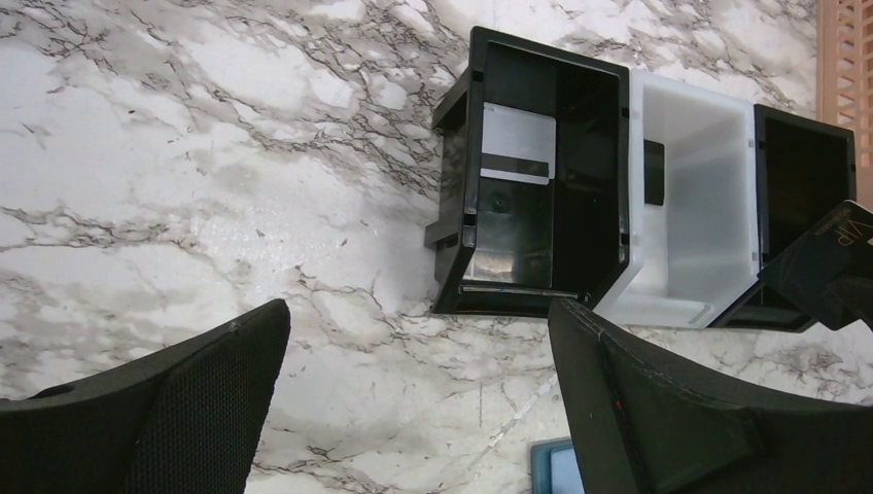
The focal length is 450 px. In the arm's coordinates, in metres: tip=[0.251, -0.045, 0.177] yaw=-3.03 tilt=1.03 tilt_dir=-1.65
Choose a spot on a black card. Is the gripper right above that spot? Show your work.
Black card: pixel (826, 259)
Where the gripper would land: (350, 308)
Offset right in the image ~ 0.255 m
Offset up in the image ~ 0.027 m
Image right, in the arm's axes = (cos(yaw), sin(yaw)) = (cos(-3.03), sin(-3.03)) = (-0.994, -0.111)
Image up, in the arm's axes = (-sin(yaw), cos(yaw)) = (0.111, -0.994)
Move = offset right * image right + offset up * image up = 0.255 * (-0.994, -0.111) + 0.027 * (0.111, -0.994) = (-0.250, -0.055) m
Goal = tip + move = (0.251, -0.045) + (-0.250, -0.055) = (0.001, -0.100) m
Distance to move = sqrt((-0.250)**2 + (-0.055)**2) = 0.256 m
Lined up (within 0.02 m)? 0.256 >= 0.02, so no
